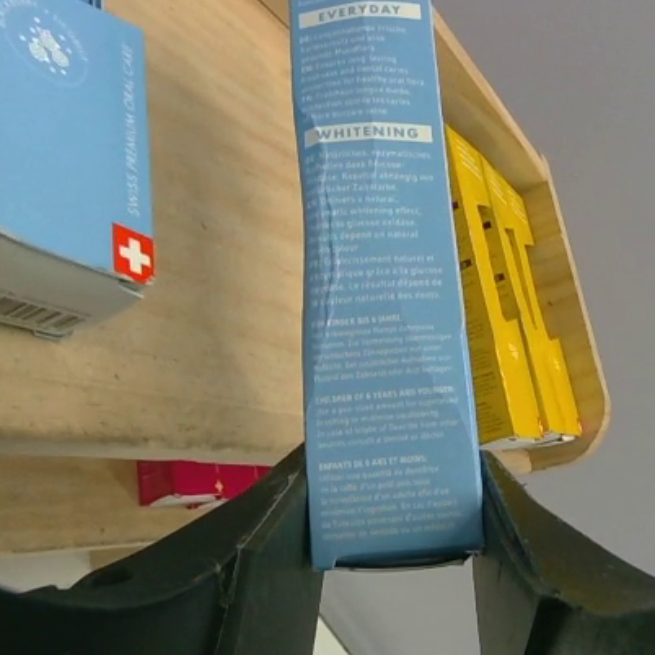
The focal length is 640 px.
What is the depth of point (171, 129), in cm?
18.7
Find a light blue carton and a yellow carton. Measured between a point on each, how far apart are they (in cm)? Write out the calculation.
Light blue carton: pixel (388, 398), depth ≈ 12.2 cm
Yellow carton: pixel (505, 395), depth ≈ 28.3 cm
Difference across the image ≈ 4.4 cm
Depth difference = 28.3 − 12.2 = 16.1 cm
Distance = √(difference across the image² + depth difference²) = √(4.4² + 16.1²) = 16.7 cm
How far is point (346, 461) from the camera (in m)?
0.119
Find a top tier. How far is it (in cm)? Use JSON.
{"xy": [189, 377], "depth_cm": 16.8}
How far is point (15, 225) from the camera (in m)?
0.099
